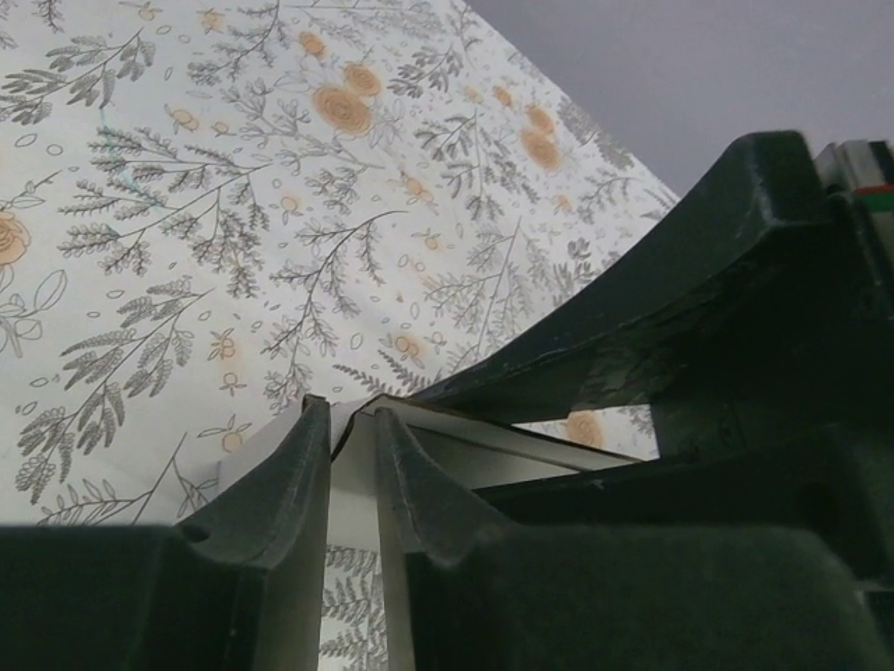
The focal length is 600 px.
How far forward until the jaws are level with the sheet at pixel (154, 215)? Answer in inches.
5.4 inches
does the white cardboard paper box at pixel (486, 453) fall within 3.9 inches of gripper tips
Yes
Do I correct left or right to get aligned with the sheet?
Left
